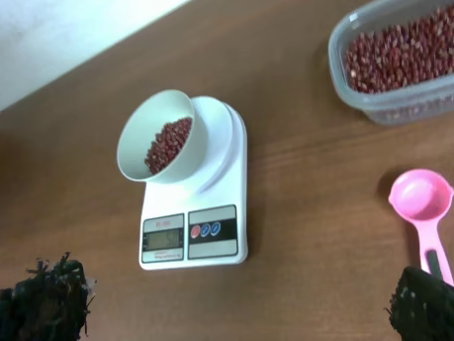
Is the white bowl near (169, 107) positioned less than 50 cm from the arm's fingertips? Answer yes or no. -> Yes
Is the scale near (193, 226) positioned less than 70 cm from the arm's fingertips? Answer yes or no. -> Yes
Is the pink scoop positioned less than 9.8 cm from the arm's fingertips? Answer yes or no. -> No
